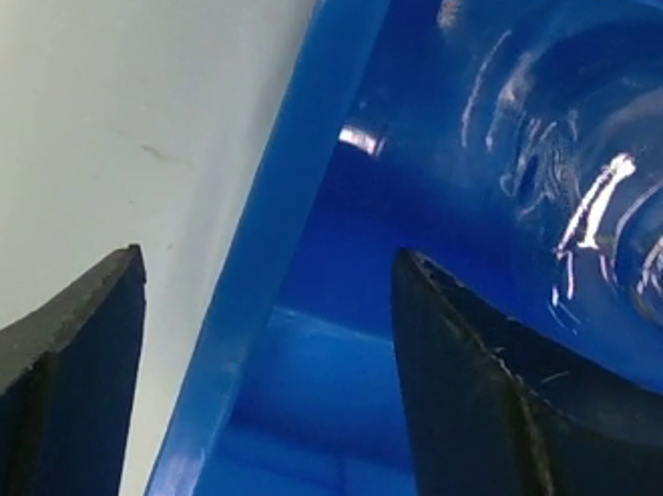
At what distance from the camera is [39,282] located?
23.8 centimetres

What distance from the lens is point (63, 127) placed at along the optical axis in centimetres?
21.5

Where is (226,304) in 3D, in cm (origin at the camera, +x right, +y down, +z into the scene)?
(-2.0, 1.0, 14.6)

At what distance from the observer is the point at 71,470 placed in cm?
9.1

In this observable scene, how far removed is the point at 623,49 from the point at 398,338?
0.11 metres

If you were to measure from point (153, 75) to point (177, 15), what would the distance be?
0.02 meters

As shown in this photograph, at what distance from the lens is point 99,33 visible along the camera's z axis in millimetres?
203

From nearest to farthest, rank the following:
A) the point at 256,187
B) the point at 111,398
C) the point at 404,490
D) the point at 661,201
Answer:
the point at 111,398 → the point at 256,187 → the point at 661,201 → the point at 404,490

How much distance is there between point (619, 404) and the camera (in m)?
0.08

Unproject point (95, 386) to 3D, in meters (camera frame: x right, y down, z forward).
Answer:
(-0.031, 0.018, 0.102)

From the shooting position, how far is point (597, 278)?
0.586 feet

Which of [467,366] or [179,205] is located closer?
[467,366]

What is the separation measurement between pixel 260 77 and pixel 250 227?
0.08 m

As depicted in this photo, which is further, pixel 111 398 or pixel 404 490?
pixel 404 490

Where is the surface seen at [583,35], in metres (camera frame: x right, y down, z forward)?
(0.064, -0.055, 0.201)

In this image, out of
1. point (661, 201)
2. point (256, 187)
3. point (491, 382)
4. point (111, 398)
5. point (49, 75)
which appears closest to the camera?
point (491, 382)

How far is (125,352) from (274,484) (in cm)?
13.2

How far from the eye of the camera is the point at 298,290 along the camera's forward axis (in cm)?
21.5

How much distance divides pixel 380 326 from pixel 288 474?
0.198ft

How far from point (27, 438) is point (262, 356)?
6.78 inches

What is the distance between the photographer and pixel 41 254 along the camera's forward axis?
0.23 m

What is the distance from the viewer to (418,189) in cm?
22.2

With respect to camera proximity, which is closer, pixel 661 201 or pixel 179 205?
pixel 661 201
